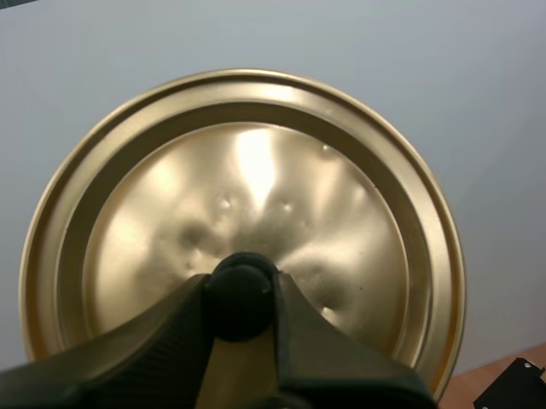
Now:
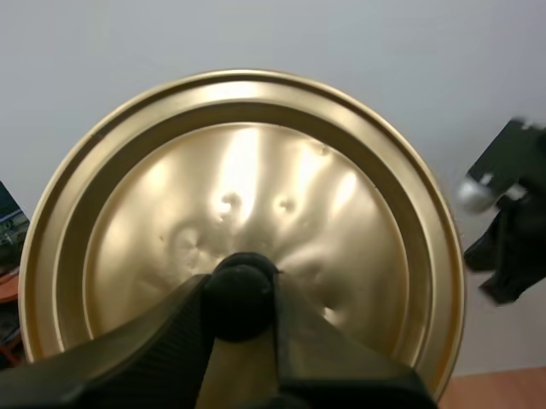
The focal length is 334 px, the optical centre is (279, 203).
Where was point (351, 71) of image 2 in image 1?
hidden
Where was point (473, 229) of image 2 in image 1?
hidden
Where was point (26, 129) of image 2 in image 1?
out of view
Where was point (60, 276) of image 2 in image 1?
moved
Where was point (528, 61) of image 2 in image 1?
hidden
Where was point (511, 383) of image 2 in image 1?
out of view
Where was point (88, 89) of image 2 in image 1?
[5, 223]
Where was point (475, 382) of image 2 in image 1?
out of view
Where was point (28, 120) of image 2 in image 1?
out of view
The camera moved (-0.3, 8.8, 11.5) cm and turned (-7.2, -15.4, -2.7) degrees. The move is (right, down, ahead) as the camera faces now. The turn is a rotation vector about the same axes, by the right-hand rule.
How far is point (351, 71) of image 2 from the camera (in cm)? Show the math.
Same point in image 1: hidden, so can't triangulate
Estimated depth: about 35.2 cm
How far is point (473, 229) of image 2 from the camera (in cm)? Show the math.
Same point in image 1: hidden, so can't triangulate
Estimated depth: about 41.9 cm
